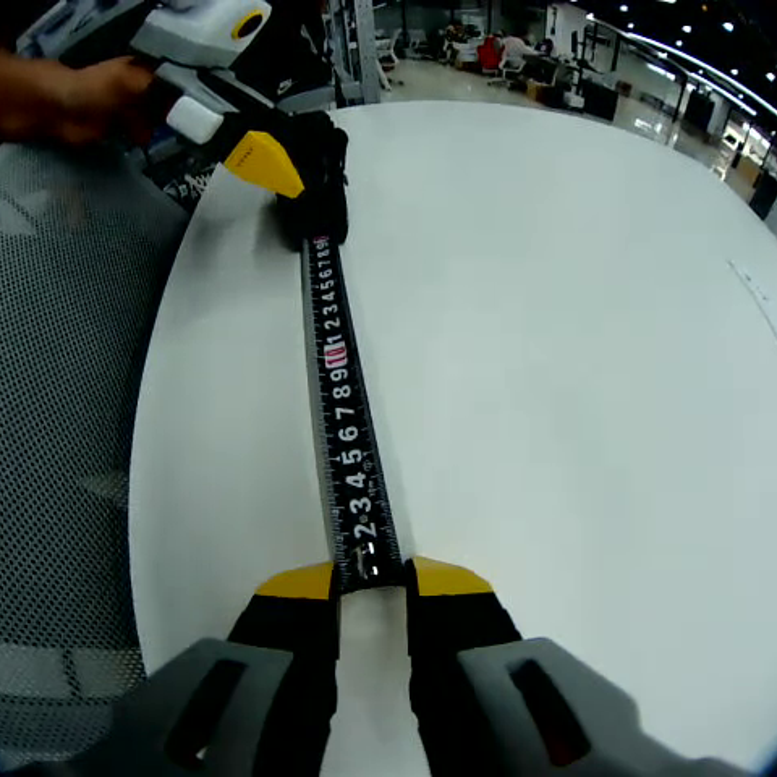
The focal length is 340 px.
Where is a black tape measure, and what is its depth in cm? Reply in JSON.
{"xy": [358, 517], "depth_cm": 12.0}
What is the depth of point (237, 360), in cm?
17.7
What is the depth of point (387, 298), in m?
0.19
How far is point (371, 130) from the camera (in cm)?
32.8
